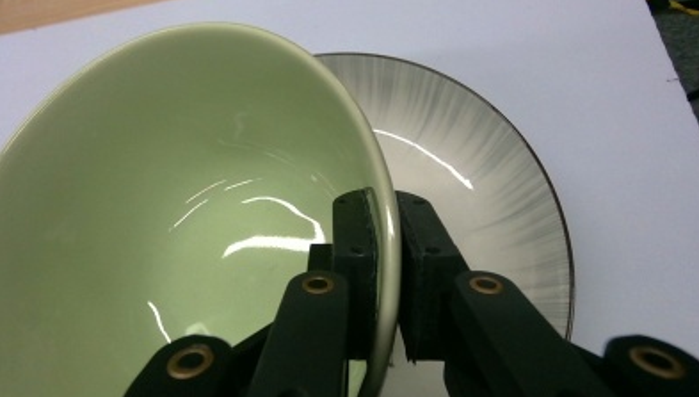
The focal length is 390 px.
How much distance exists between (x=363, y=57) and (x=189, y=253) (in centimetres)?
10.4

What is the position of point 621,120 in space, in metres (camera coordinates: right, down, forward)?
(0.112, -0.032, 0.159)

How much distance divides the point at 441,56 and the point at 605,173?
0.09 metres

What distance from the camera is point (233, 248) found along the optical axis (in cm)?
12.8

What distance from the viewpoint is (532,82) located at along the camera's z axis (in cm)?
17.6

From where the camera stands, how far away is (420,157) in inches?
6.38

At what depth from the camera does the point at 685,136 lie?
0.15 m

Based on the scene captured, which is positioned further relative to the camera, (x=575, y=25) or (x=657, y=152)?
(x=575, y=25)

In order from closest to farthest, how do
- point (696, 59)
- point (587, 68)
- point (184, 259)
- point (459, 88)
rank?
point (184, 259)
point (459, 88)
point (587, 68)
point (696, 59)

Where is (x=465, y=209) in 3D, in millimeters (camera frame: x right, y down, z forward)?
(44, 4, 148)

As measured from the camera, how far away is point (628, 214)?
14.4 cm

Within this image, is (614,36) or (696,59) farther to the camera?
(696,59)

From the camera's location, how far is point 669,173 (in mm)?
146

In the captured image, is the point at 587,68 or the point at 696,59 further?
the point at 696,59

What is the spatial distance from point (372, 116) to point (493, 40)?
0.250ft

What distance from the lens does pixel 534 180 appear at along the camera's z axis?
131mm

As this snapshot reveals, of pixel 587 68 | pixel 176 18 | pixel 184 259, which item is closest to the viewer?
pixel 184 259

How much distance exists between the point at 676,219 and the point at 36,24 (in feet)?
1.50

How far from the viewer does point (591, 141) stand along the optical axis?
0.16 m

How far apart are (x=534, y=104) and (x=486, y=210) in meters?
0.06

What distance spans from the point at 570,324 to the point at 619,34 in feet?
0.46

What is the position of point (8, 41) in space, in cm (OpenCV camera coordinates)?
(-26.6, -12.2, 29.6)

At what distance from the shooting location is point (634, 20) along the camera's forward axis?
0.18 metres
